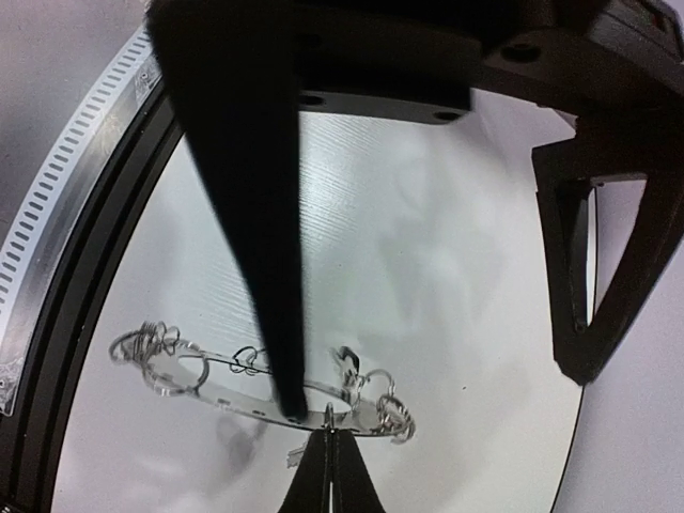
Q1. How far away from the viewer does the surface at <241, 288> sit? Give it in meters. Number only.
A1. 0.343

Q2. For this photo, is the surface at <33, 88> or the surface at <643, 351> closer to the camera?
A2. surface at <33, 88>

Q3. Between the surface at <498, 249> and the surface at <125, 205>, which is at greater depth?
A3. surface at <498, 249>

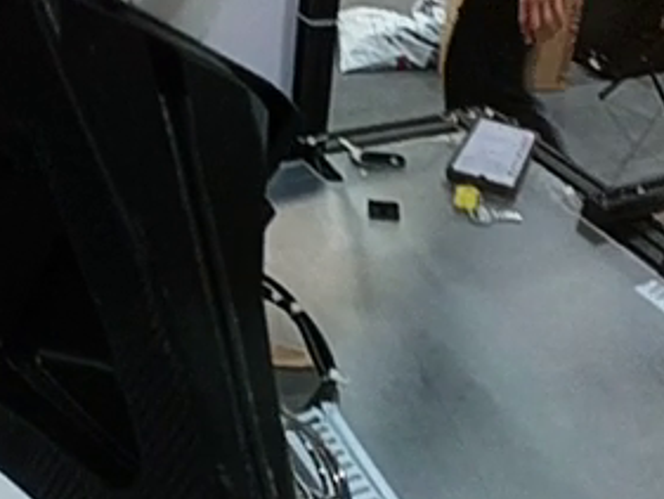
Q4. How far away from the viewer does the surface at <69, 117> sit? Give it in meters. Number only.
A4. 0.091

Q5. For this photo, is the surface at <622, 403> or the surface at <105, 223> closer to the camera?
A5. surface at <105, 223>

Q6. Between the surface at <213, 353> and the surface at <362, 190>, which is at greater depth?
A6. surface at <362, 190>

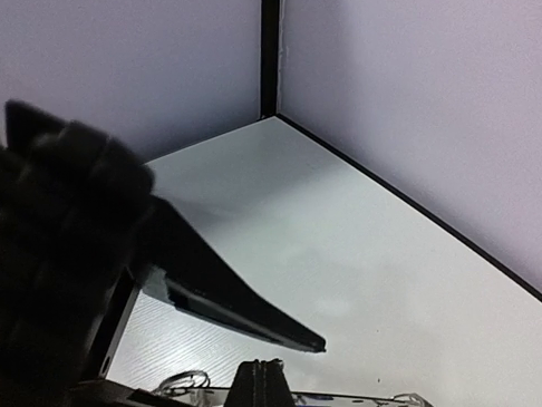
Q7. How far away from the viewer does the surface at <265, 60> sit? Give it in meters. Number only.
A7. 0.861

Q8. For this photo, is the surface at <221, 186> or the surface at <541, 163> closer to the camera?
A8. surface at <541, 163>

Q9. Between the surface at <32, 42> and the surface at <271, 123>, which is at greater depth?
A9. surface at <271, 123>

